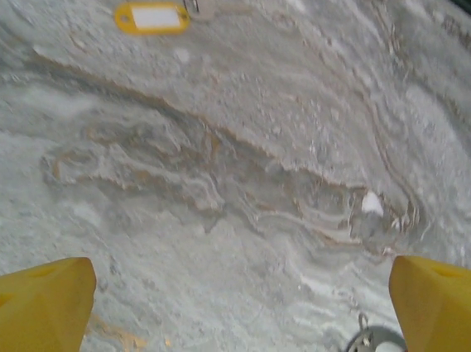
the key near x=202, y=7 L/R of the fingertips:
left
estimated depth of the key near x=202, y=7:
23cm
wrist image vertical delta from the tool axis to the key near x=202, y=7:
up by 7cm
